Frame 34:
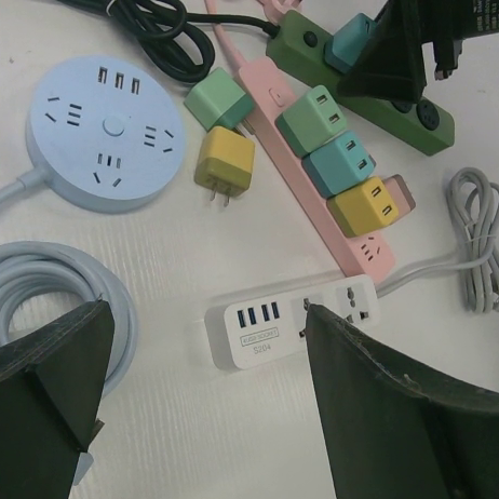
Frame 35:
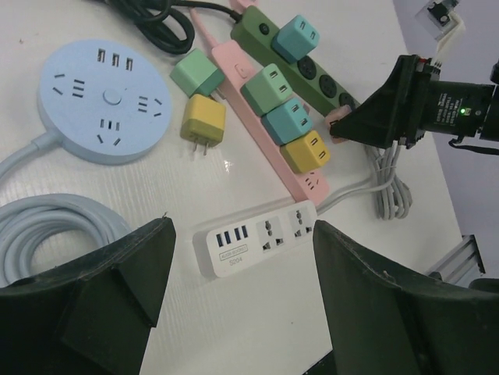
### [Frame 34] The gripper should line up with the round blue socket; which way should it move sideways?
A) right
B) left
B

